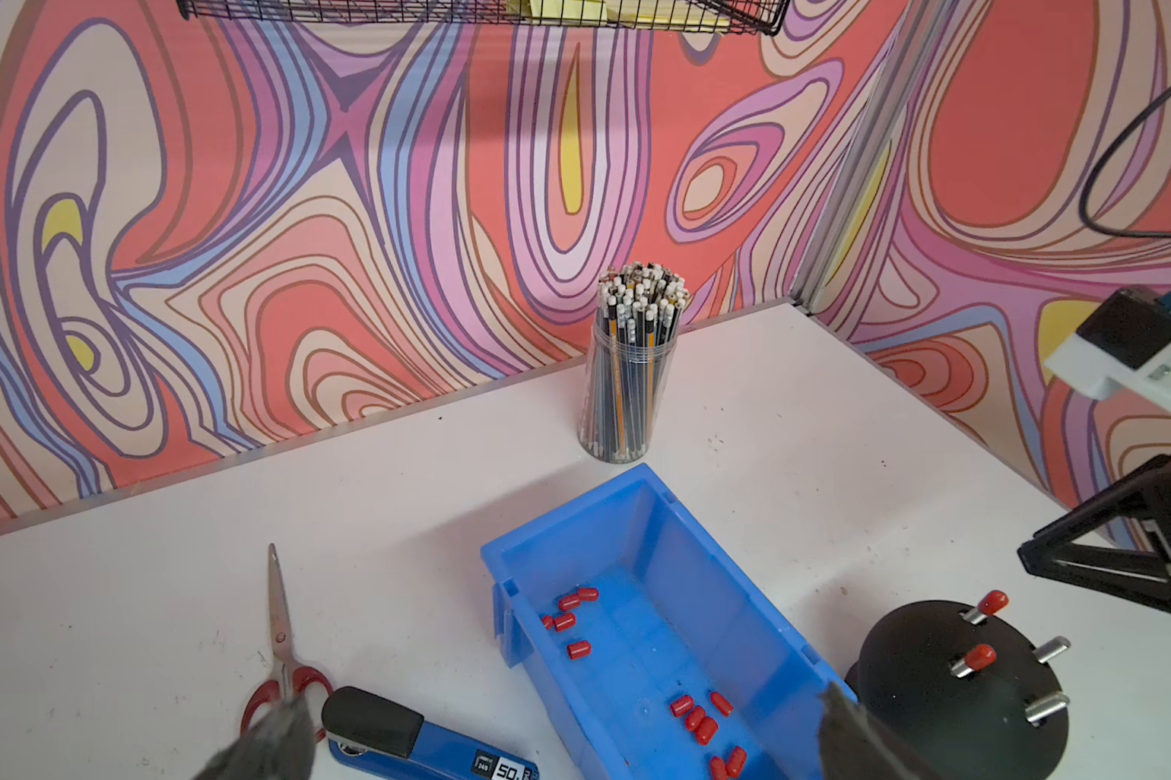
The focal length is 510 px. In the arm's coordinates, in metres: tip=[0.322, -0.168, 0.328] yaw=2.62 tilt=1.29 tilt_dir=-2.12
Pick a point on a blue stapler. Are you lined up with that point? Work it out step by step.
Blue stapler: pixel (382, 737)
Where the gripper would land if lowered vertically: below the picture
Offset right in the picture ≈ -0.089 m
Offset up in the picture ≈ 0.079 m
Picture right, in the arm's axes = (cos(yaw), sin(yaw)) = (cos(2.62), sin(2.62)) = (-0.867, 0.498)
Picture up, in the arm's axes = (-sin(yaw), cos(yaw)) = (-0.498, -0.867)
Move = offset right * picture right + offset up * picture up = -0.089 * (-0.867, 0.498) + 0.079 * (-0.498, -0.867) = (0.038, -0.113) m
Goal = tip + move = (0.322, -0.168) + (0.038, -0.113) = (0.360, -0.281) m
Distance to move = sqrt(0.038^2 + (-0.113)^2) = 0.119 m
Lined up (within 0.02 m)? 0.119 >= 0.02, so no
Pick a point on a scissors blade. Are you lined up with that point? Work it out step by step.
Scissors blade: pixel (280, 626)
Where the gripper would land if lowered vertically: below the picture
Offset right in the picture ≈ -0.203 m
Offset up in the picture ≈ 0.174 m
Picture right, in the arm's axes = (cos(yaw), sin(yaw)) = (cos(2.62), sin(2.62)) = (-0.867, 0.498)
Picture up, in the arm's axes = (-sin(yaw), cos(yaw)) = (-0.498, -0.867)
Move = offset right * picture right + offset up * picture up = -0.203 * (-0.867, 0.498) + 0.174 * (-0.498, -0.867) = (0.089, -0.252) m
Goal = tip + move = (0.322, -0.168) + (0.089, -0.252) = (0.411, -0.420) m
Distance to move = sqrt(0.089^2 + (-0.252)^2) = 0.267 m
Lined up (within 0.02 m)? 0.267 >= 0.02, so no
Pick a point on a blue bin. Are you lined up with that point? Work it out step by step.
Blue bin: pixel (680, 629)
Where the gripper would land if lowered vertically: below the picture
Offset right in the picture ≈ 0.135 m
Offset up in the picture ≈ 0.181 m
Picture right, in the arm's axes = (cos(yaw), sin(yaw)) = (cos(2.62), sin(2.62)) = (-0.867, 0.498)
Picture up, in the arm's axes = (-sin(yaw), cos(yaw)) = (-0.498, -0.867)
Move = offset right * picture right + offset up * picture up = 0.135 * (-0.867, 0.498) + 0.181 * (-0.498, -0.867) = (-0.207, -0.090) m
Goal = tip + move = (0.322, -0.168) + (-0.207, -0.090) = (0.115, -0.258) m
Distance to move = sqrt((-0.207)^2 + (-0.090)^2) = 0.226 m
Lined up (within 0.02 m)? 0.226 >= 0.02, so no
